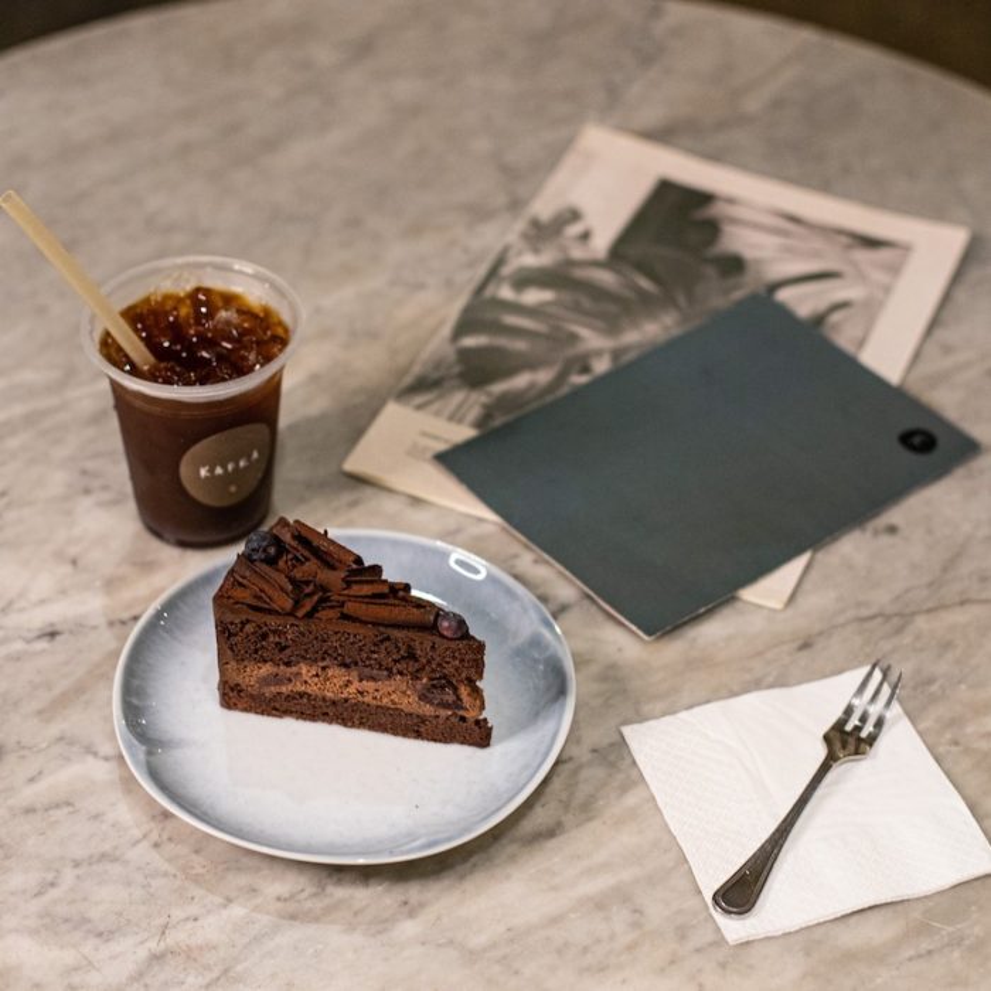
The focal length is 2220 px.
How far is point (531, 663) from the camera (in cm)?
87.8
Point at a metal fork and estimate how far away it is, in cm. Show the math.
Position in the image: (837, 749)
Edge pixels: (726, 913), (899, 673)
Apparent span = √((899 - 726)² + (913 - 673)²) = 296 px
Physical span ≈ 11.4 cm
Distance = focal length × physical span / apparent span = 2220 × 11.4 / 296 = 85.5 cm
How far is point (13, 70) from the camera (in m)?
1.19
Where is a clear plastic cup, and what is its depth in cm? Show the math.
Position in the image: (200, 422)
Edge pixels: (197, 255), (203, 544)
Apparent span = √((203 - 197)² + (544 - 255)²) = 289 px
Physical span ≈ 11.8 cm
Distance = focal length × physical span / apparent span = 2220 × 11.8 / 289 = 90.6 cm
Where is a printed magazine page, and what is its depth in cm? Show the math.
Position in the image: (649, 292)
Edge pixels: (347, 457), (963, 228)
Apparent span = √((963 - 347)² + (457 - 228)²) = 657 px
Physical span ≈ 32.7 cm
Distance = focal length × physical span / apparent span = 2220 × 32.7 / 657 = 110.5 cm
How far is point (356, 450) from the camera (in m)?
0.98
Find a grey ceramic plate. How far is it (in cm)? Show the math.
Position in the image: (343, 763)
Edge pixels: (122, 746), (572, 704)
Apparent span = √((572 - 122)² + (746 - 704)²) = 452 px
Physical span ≈ 17.2 cm
Distance = focal length × physical span / apparent span = 2220 × 17.2 / 452 = 84.5 cm
